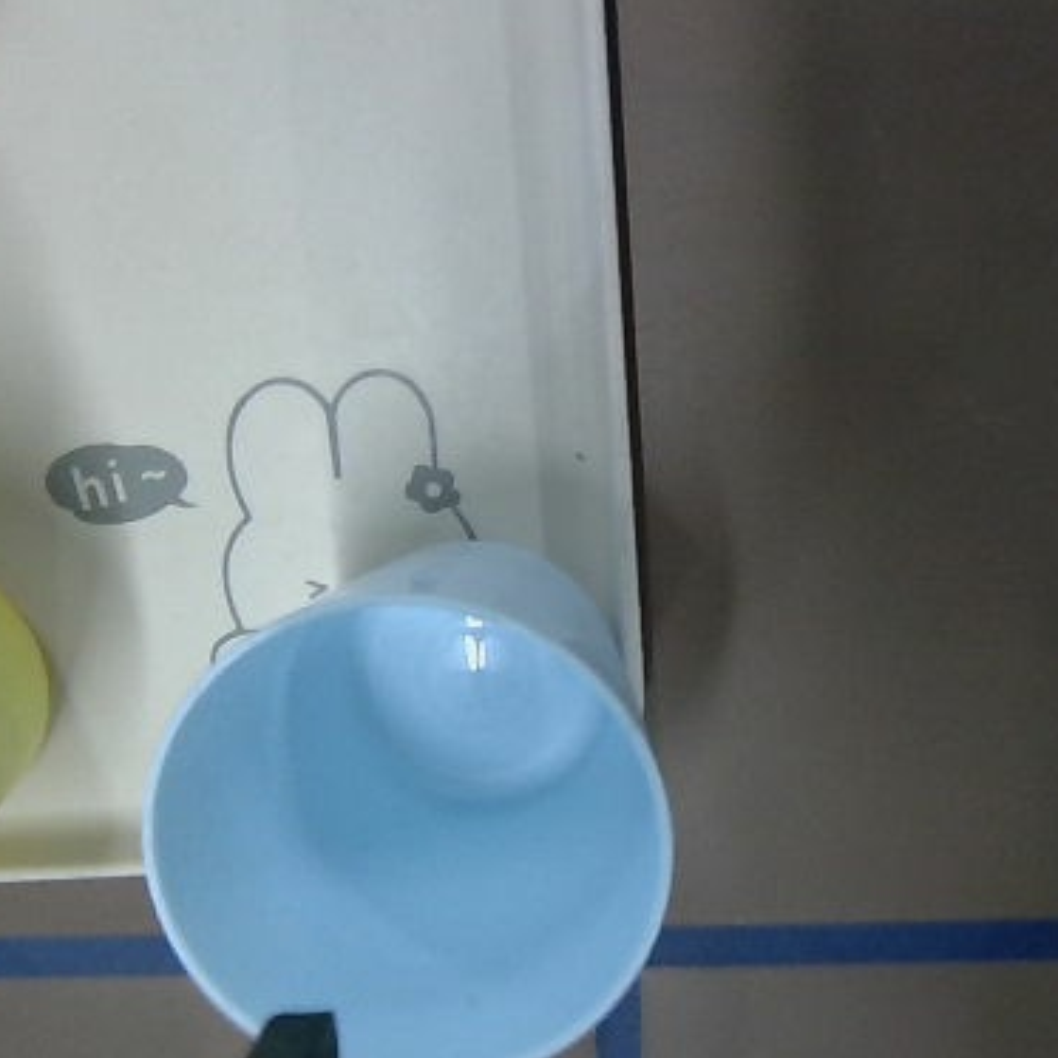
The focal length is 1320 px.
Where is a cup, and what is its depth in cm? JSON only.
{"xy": [409, 829], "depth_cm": 24.1}
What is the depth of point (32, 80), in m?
0.221
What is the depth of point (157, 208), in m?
0.224
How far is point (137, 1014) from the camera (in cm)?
26.2
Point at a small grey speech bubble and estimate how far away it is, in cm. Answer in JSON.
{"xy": [109, 483], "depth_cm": 23.7}
